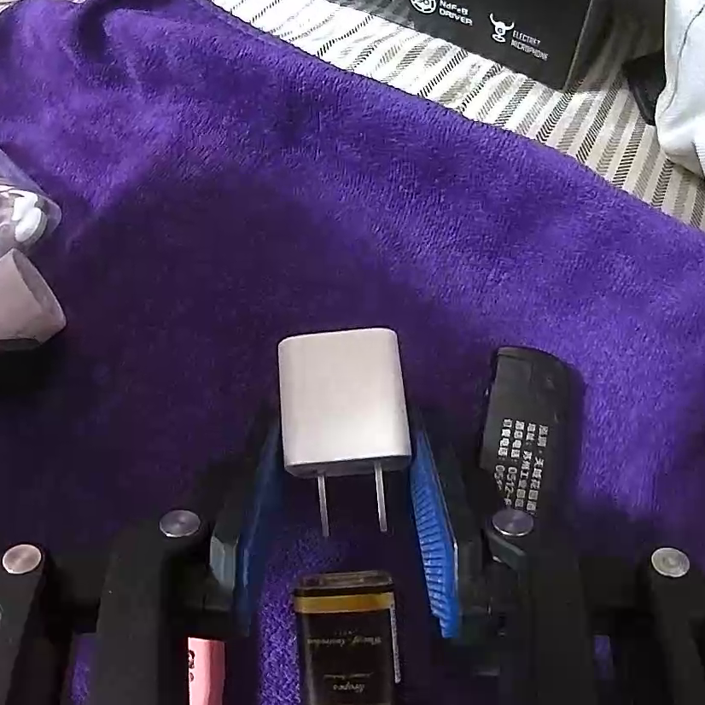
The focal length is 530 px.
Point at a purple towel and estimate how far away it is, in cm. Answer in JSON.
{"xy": [247, 193], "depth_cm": 16.2}
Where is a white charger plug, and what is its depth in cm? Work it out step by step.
Pixel: (341, 393)
Endpoints: (282, 438), (408, 427)
Apparent size = √((408 - 282)² + (438 - 427)²) = 126 px
True size ≈ 2.6 cm
Distance from the camera = focal length × true size / apparent size = 530 × 2.6 / 126 = 10.9 cm
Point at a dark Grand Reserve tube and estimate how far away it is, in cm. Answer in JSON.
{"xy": [346, 613], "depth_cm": 9.9}
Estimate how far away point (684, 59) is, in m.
0.131
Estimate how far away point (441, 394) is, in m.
0.130
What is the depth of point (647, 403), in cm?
11.5
